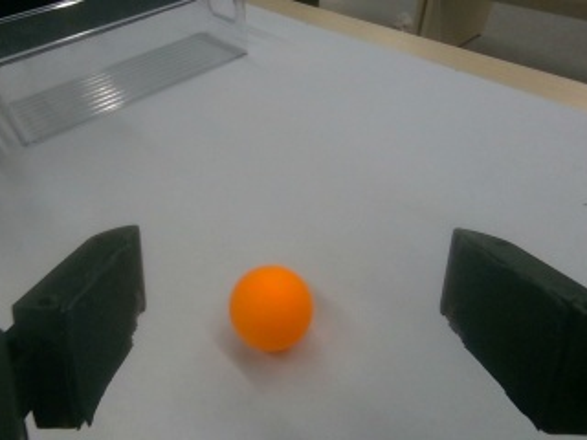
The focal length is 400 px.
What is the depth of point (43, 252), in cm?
25.6
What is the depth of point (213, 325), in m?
0.21
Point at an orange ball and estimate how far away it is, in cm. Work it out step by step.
Pixel: (272, 303)
Edges: (271, 266), (271, 351)
Size in the image = 351 − 266 = 85 px
True size ≈ 3.8 cm
Depth = focal length × true size ÷ size in the image = 400 × 3.8 ÷ 85 = 17.9 cm
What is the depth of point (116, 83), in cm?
36.7
